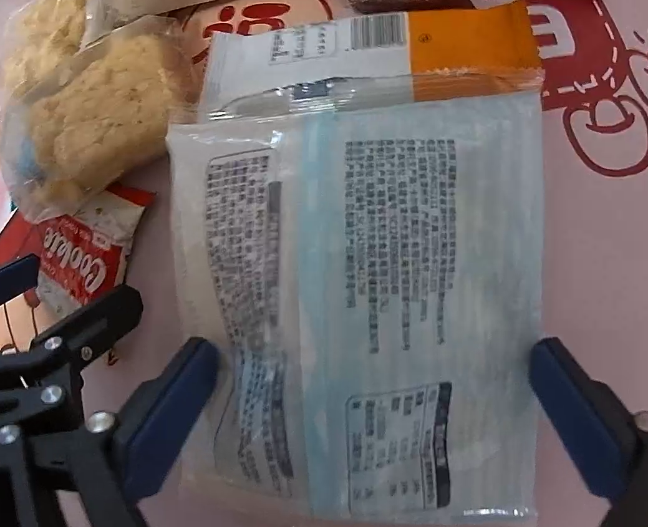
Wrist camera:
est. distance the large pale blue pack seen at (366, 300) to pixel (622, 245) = 92 millimetres
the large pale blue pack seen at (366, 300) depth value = 95 millimetres
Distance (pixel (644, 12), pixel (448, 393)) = 180 millimetres
